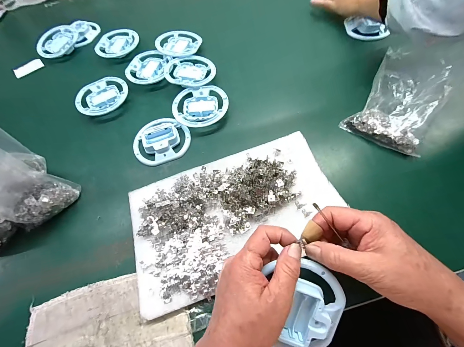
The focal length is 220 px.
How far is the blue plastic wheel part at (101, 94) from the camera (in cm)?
46.2
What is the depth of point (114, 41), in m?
0.544
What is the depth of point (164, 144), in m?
0.395
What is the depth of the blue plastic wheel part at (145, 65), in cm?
49.0
